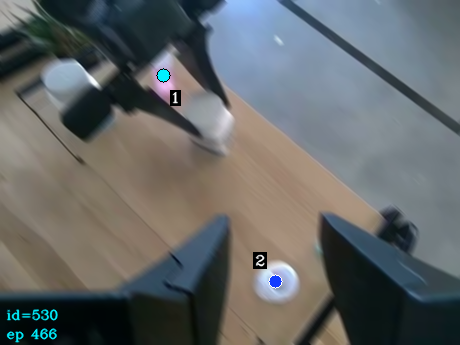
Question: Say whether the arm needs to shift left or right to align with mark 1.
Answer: From what I can see, left.

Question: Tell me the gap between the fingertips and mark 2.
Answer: I estimate 6.7 inches.

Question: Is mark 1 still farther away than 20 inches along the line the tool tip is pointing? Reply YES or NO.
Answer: NO

